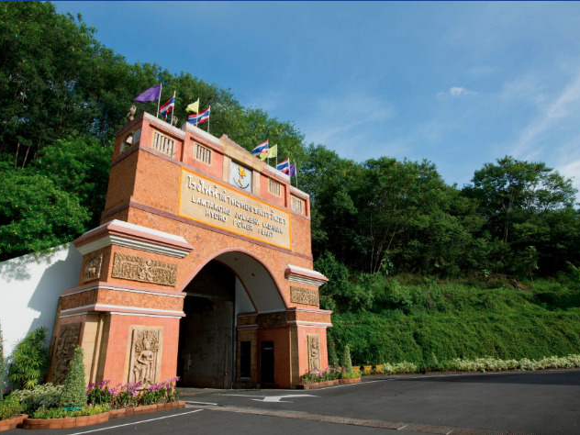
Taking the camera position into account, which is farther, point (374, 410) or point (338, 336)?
point (338, 336)

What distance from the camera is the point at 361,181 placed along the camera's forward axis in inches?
1060

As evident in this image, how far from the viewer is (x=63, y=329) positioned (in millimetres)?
8770

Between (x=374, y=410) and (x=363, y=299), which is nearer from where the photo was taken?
(x=374, y=410)

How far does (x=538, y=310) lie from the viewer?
23.4 m

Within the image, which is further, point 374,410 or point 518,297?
point 518,297

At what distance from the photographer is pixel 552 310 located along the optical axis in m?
24.3

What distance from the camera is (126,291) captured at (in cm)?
865

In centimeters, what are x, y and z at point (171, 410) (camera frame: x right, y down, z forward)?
(-253, 411, 808)

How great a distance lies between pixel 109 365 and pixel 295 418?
13.4 feet

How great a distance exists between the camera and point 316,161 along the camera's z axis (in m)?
29.8

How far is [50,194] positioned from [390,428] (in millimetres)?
11778

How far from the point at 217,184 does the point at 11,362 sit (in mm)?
6976

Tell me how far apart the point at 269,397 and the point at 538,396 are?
6.38 m

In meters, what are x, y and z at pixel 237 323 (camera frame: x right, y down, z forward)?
(-2.08, 4.16, 14.93)

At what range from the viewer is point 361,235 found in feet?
90.7

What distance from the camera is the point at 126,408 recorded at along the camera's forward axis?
7.60m

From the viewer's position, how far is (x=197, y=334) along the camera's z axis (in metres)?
15.7

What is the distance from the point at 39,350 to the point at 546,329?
23.6 meters

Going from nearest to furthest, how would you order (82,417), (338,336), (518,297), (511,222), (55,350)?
1. (82,417)
2. (55,350)
3. (338,336)
4. (518,297)
5. (511,222)

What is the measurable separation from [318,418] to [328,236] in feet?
70.2

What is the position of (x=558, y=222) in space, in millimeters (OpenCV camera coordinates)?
(21856, 408, 31036)

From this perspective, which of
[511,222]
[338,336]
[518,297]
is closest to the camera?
[338,336]
